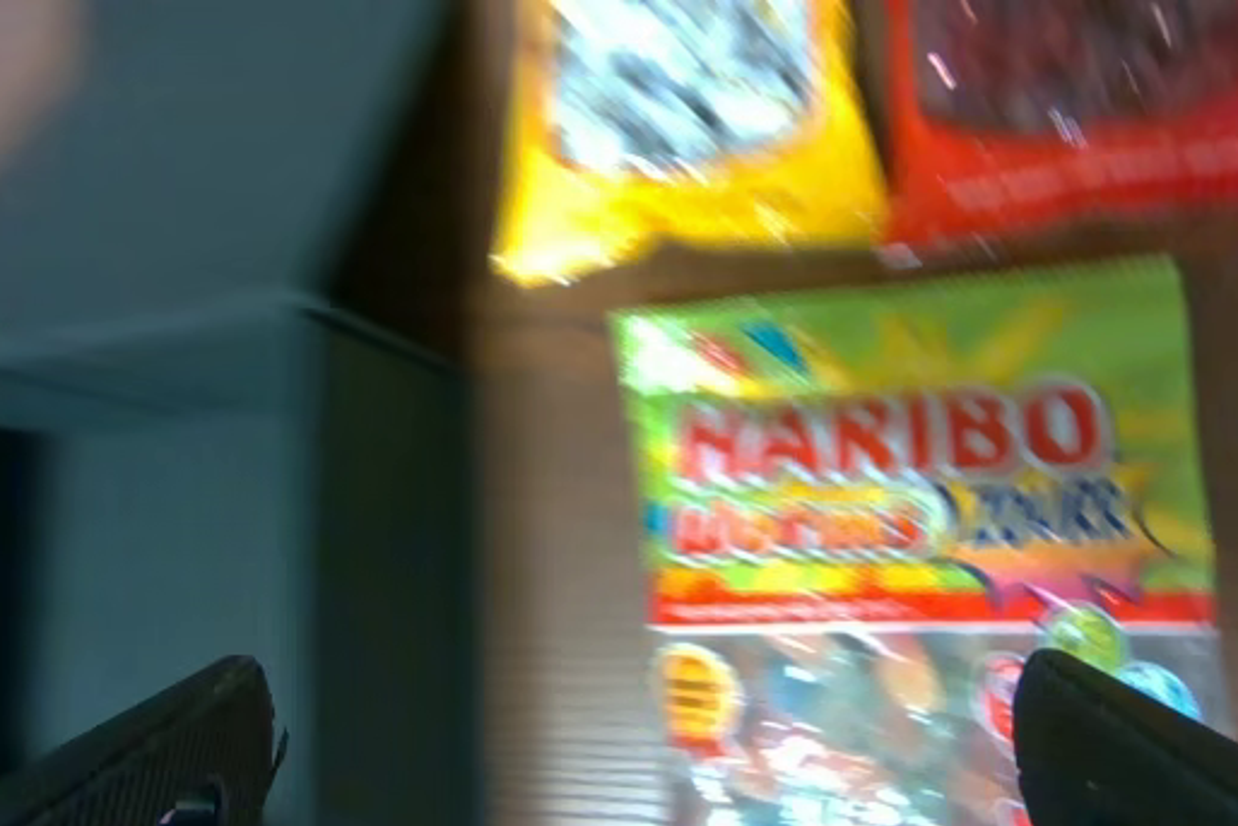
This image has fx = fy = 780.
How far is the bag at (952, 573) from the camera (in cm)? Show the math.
Real size ≈ 13.4 cm
Edge pixels: (654, 606), (1210, 546)
Size in the image = sqrt((1210 - 654)^2 + (606 - 546)^2) = 559 px
Distance from the camera = focal length * real size / size in the image = 780 * 13.4 / 559 = 18.7 cm
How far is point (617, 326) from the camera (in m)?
0.243
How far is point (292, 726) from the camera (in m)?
0.168
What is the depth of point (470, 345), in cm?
25.9
